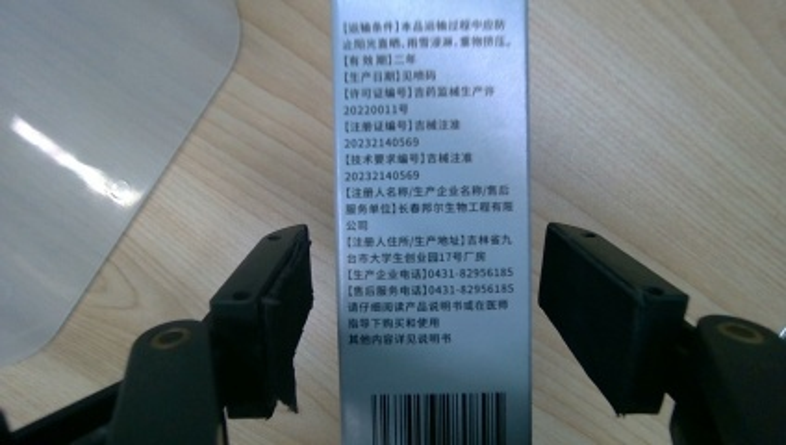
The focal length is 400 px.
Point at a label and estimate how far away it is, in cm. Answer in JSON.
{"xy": [429, 56], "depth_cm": 7.1}
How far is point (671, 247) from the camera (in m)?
0.157
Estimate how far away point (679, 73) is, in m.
0.155
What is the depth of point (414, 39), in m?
0.070
